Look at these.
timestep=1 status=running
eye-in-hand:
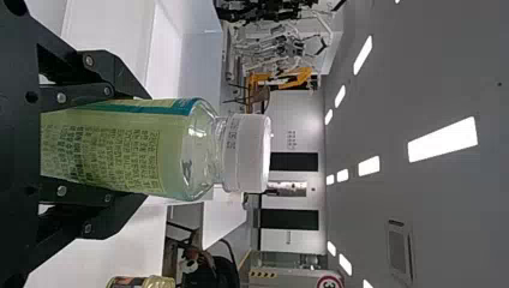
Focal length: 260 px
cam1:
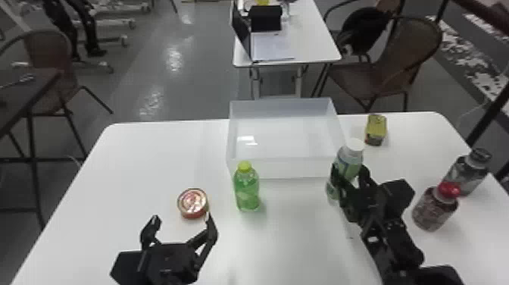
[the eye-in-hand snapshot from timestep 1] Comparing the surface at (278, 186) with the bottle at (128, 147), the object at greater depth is the surface at (278, 186).
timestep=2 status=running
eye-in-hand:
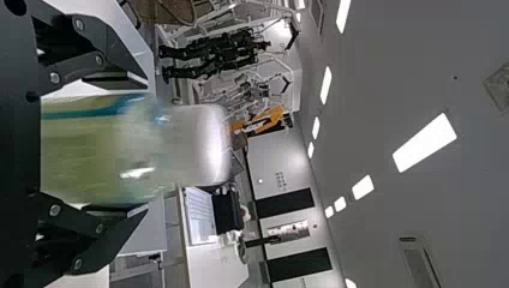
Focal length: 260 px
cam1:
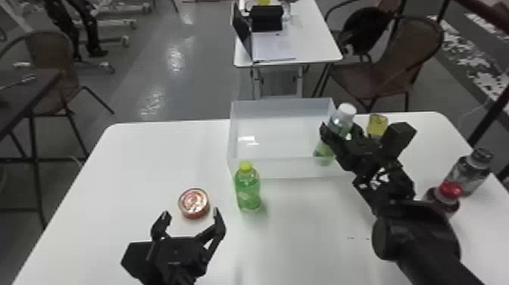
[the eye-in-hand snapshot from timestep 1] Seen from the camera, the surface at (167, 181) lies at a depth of 116mm.
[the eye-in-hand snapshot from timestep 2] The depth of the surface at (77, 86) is 429mm.
